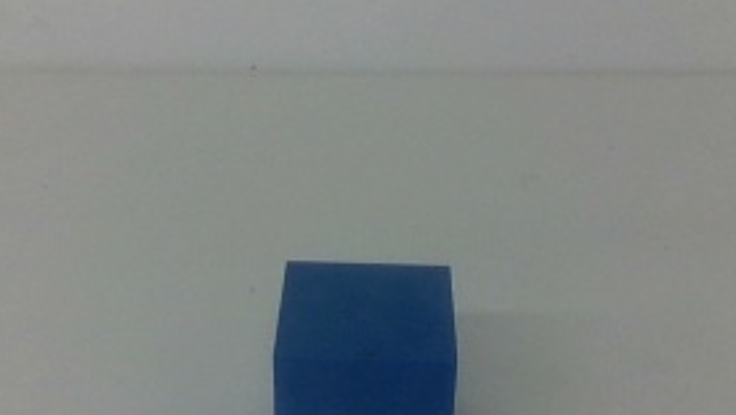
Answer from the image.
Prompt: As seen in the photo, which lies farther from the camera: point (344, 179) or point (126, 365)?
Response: Point (344, 179).

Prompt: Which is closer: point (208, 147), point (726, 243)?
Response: Point (726, 243).

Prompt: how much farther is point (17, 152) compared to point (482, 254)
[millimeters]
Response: 78 mm.

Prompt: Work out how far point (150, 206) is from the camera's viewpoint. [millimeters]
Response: 505 mm.

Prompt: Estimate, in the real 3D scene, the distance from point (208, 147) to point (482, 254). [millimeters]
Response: 152 mm.

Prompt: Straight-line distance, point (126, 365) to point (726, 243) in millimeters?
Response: 240 mm.

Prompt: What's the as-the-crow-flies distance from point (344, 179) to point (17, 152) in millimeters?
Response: 152 mm.

